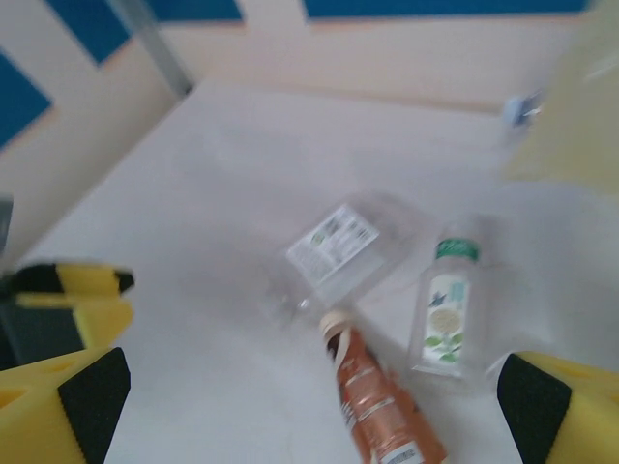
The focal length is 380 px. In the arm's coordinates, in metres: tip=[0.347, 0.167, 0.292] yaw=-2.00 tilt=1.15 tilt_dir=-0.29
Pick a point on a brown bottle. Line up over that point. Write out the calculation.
Brown bottle: pixel (390, 429)
Where the gripper would land: below the image
Error right in the image ≈ -0.007 m
Error up in the image ≈ 0.025 m
Image right, in the arm's axes = (cos(yaw), sin(yaw)) = (cos(-2.00), sin(-2.00)) = (-0.416, -0.909)
Image up, in the arm's axes = (-sin(yaw), cos(yaw)) = (0.909, -0.416)
Move = error right * image right + error up * image up = -0.007 * (-0.416, -0.909) + 0.025 * (0.909, -0.416) = (0.026, -0.004) m
Goal = tip + move = (0.347, 0.167) + (0.026, -0.004) = (0.373, 0.163) m
Length of the move = sqrt(0.026^2 + (-0.004)^2) = 0.026 m
Lined up before the move (within 0.02 m)? 0.026 >= 0.02, so no
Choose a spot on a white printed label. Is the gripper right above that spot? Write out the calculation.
White printed label: pixel (344, 232)
Where the gripper would land: below the image
Error right in the image ≈ -0.033 m
Error up in the image ≈ 0.217 m
Image right, in the arm's axes = (cos(yaw), sin(yaw)) = (cos(-2.00), sin(-2.00)) = (-0.416, -0.909)
Image up, in the arm's axes = (-sin(yaw), cos(yaw)) = (0.909, -0.416)
Move = error right * image right + error up * image up = -0.033 * (-0.416, -0.909) + 0.217 * (0.909, -0.416) = (0.211, -0.060) m
Goal = tip + move = (0.347, 0.167) + (0.211, -0.060) = (0.558, 0.107) m
Length of the move = sqrt(0.211^2 + (-0.060)^2) = 0.219 m
Lined up (within 0.02 m)? 0.219 >= 0.02, so no
